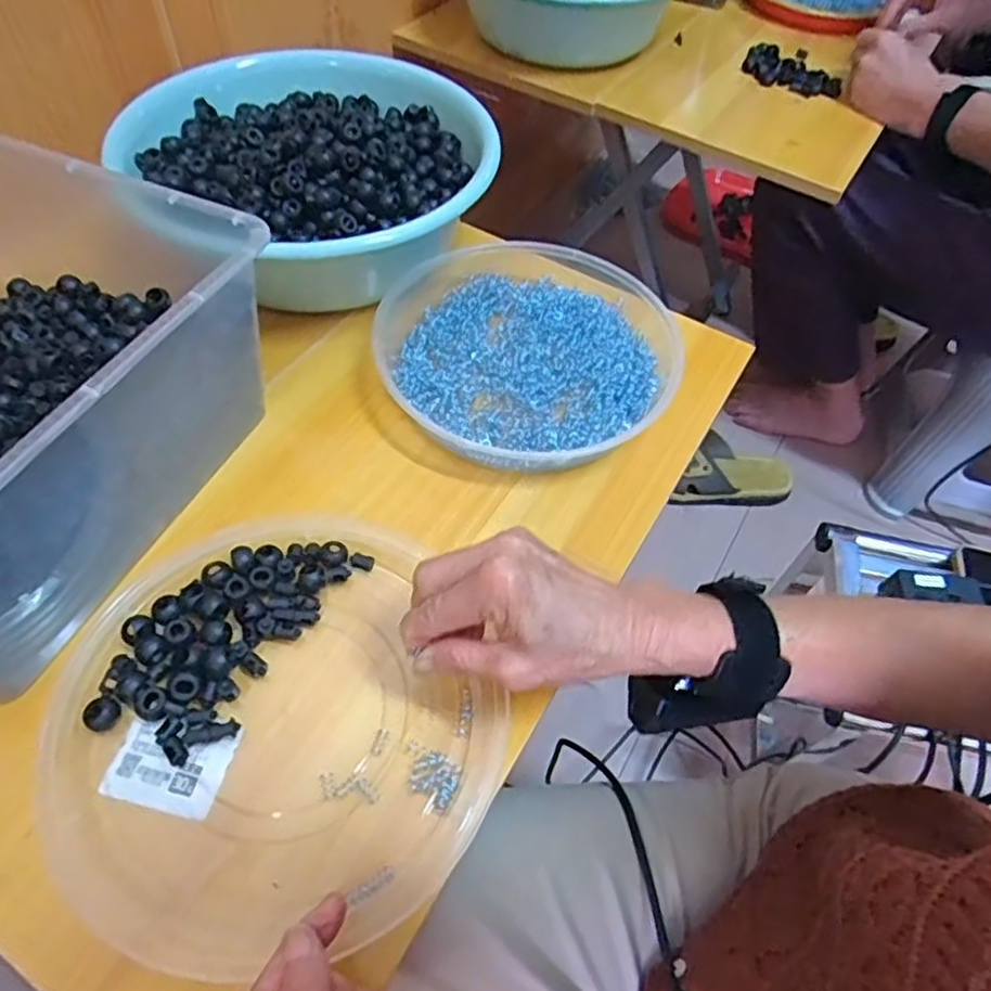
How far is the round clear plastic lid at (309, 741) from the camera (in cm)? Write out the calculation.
Edge pixels: (38, 750), (505, 750)
True size ≈ 25.5 cm
Size in pixels = 505 − 38 = 467 px
Focal length ≈ 680 px
Depth = focal length × true size / size in pixels = 680 × 25.5 / 467 = 37.1 cm
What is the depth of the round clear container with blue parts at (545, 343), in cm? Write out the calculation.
Edge pixels: (373, 355), (683, 355)
True size ≈ 24.0 cm
Size in pixels = 683 − 373 = 310 px
Depth = focal length × true size / size in pixels = 680 × 24.0 / 310 = 52.6 cm
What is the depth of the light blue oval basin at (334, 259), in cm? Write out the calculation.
Edge pixels: (100, 161), (501, 161)
True size ≈ 34.5 cm
Size in pixels = 501 − 100 = 401 px
Depth = focal length × true size / size in pixels = 680 × 34.5 / 401 = 58.5 cm
